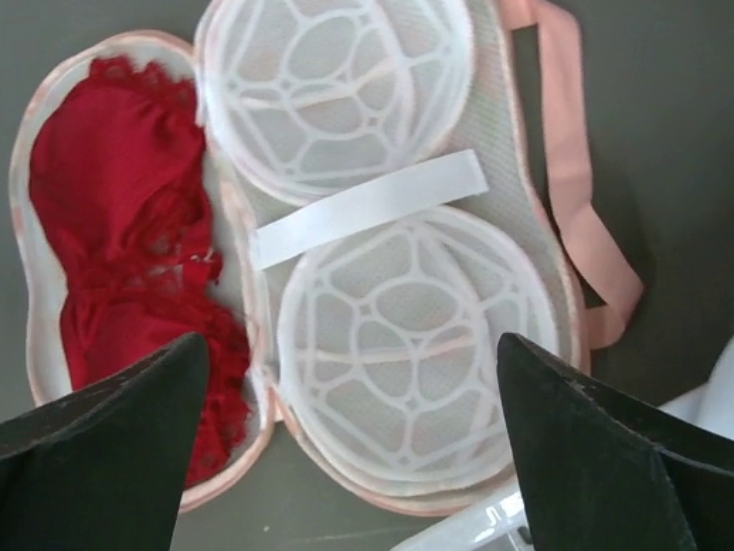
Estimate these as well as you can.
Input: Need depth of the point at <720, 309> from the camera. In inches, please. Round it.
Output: 10 inches.
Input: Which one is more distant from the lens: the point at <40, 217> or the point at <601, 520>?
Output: The point at <40, 217>.
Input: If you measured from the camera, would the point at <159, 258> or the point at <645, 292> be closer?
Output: The point at <645, 292>.
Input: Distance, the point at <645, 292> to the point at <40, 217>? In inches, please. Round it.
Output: 15 inches.
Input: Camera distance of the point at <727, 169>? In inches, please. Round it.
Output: 10 inches.
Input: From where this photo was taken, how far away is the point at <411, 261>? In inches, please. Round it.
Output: 12 inches.
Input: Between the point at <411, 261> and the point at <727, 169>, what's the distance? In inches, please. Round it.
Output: 6 inches.
